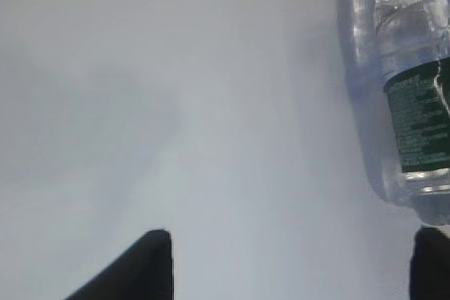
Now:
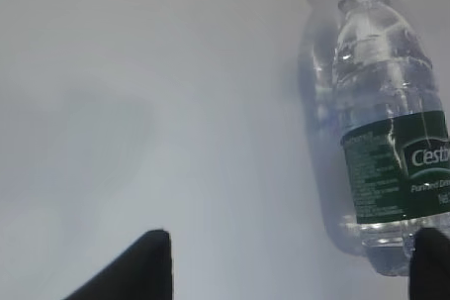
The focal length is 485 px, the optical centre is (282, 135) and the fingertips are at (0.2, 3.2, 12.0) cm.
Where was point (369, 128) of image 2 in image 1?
[415, 71]
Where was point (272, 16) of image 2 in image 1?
out of view
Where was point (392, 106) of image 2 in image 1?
[438, 48]
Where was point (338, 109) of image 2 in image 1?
[380, 54]
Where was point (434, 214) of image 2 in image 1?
out of view
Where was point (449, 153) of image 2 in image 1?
out of view
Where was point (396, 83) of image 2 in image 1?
[444, 23]
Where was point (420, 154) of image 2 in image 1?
out of view
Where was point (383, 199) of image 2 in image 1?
[430, 146]
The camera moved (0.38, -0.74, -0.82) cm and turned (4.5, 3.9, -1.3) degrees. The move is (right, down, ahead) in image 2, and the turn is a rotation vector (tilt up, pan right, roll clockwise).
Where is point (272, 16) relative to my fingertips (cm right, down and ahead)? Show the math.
Same point in image 1: out of view, so can't triangulate
Depth by eye ≈ 31.7 cm
Right of the camera = (x − centre x) × depth / focal length = (272 − 282) × 31.7 / 485 = -0.7 cm
Down from the camera = (y − centre y) × depth / focal length = (16 − 135) × 31.7 / 485 = -7.8 cm
Offset = (right, down, depth) − fingertips = (-0.7, -7.8, 31.7) − (0.2, 3.2, 12.0) = (-0.9, -11.0, 19.7) cm
If I closed now, would that point be between the fingertips? no
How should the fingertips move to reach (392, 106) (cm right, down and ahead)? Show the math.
Same point in image 1: (438, 48)
Lens distortion: small
With the camera's turn undone = (438, 48) rotated by (-4.5, -3.9, 1.3) degrees = (402, 91)
Disparity in y = 91 − 106 = -15 px
Pixels from centre = 91 − 135 = -44 px
Depth = (focal length × move down − pixels from centre × move ahead) / disparity = (485 × (-0.74) − (-44) × (-0.82)) / (-15) = (-358.9 − 36.08) / (-15) = -394.98 / (-15) = 26.3 cm
Right of the camera = (x − centre x) × depth / focal length = (392 − 282) × 26.3 / 485 = 6.0 cm
Down from the camera = (y − centre y) × depth / focal length = (106 − 135) × 26.3 / 485 = -1.6 cm
Offset = (right, down, depth) − fingertips = (6.0, -1.6, 26.3) − (0.2, 3.2, 12.0) = (5.8, -4.8, 14.3) cm
If I closed now, would that point be between the fingertips? no
